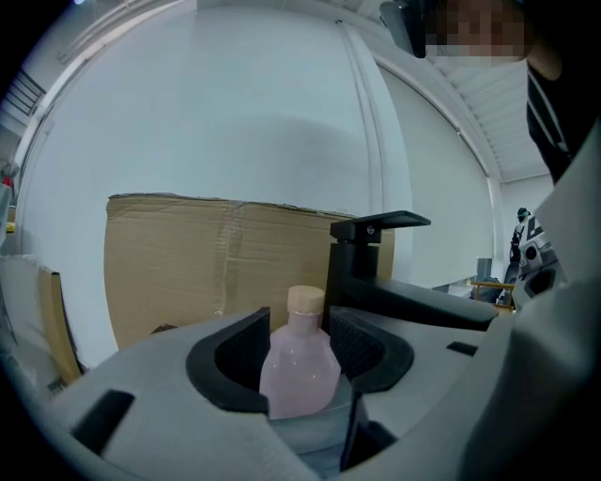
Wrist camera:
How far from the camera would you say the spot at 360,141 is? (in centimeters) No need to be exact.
It's 31 cm away.

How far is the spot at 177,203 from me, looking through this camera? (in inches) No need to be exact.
About 8 in from the camera.

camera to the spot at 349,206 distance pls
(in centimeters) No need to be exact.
Its depth is about 29 cm.

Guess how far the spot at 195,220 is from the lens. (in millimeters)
Approximately 196 mm.

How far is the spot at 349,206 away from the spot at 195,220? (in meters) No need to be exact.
The distance is about 0.29 m.

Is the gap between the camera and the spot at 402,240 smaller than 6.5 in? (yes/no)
No

